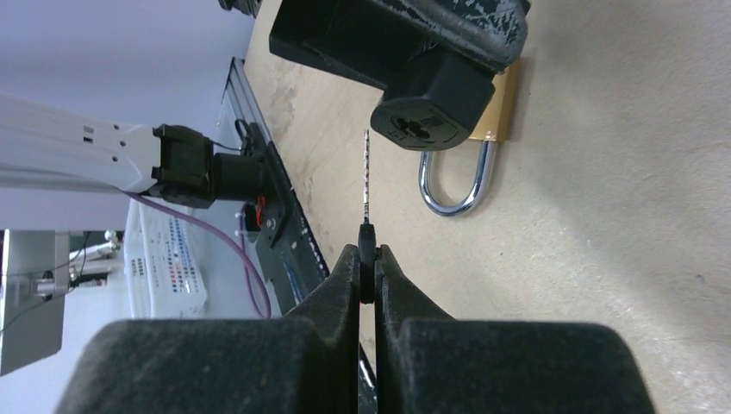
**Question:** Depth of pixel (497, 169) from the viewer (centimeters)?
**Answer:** 22.0

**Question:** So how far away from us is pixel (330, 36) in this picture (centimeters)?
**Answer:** 15.4

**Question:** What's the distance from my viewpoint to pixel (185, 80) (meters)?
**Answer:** 0.664

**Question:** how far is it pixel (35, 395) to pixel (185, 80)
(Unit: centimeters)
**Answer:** 223.7

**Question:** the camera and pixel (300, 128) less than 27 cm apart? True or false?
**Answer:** false

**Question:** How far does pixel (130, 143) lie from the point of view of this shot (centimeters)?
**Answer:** 38.4

